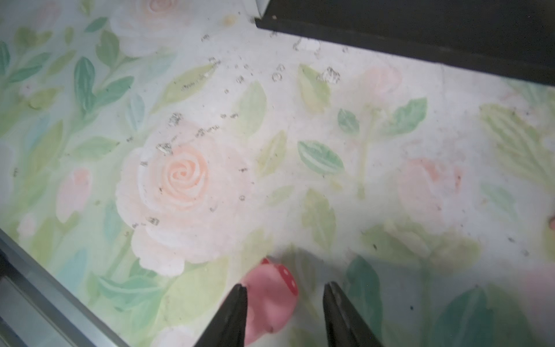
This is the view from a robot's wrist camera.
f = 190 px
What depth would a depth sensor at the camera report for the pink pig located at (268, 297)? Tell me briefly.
Roughly 0.104 m from the viewpoint.
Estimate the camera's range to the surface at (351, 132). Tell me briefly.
Approximately 0.141 m.
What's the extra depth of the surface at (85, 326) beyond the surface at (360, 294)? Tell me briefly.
by 0.021 m
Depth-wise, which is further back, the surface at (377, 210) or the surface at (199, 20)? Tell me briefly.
That would be the surface at (199, 20).
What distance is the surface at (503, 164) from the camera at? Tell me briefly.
Somewhere near 0.122 m.
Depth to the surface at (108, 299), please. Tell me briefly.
It's about 0.140 m away.
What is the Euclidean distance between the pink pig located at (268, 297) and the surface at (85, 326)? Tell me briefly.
approx 0.143 m
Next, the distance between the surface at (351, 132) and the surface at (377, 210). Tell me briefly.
About 0.053 m.
